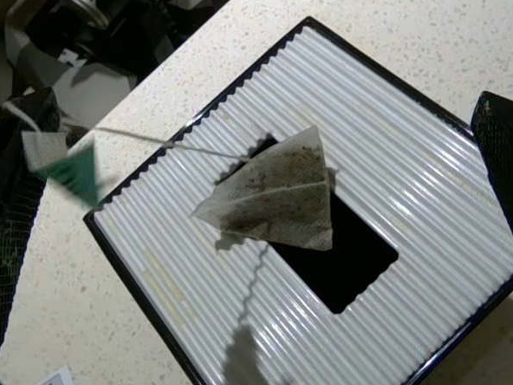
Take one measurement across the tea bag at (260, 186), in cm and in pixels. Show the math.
Physical size ≈ 4.4 cm
Endpoints: (214, 186), (332, 188)
Apparent size = √((332 − 214)² + (188 − 186)²) = 118 px
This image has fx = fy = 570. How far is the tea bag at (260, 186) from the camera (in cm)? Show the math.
Distance from the camera = focal length × physical size / apparent size = 570 × 4.4 / 118 = 21.3 cm
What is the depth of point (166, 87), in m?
0.462
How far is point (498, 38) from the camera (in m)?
0.379
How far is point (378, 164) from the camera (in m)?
0.207
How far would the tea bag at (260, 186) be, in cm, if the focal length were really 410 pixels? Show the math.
Distance from the camera = focal length × physical size / apparent size = 410 × 4.4 / 118 = 15.3 cm
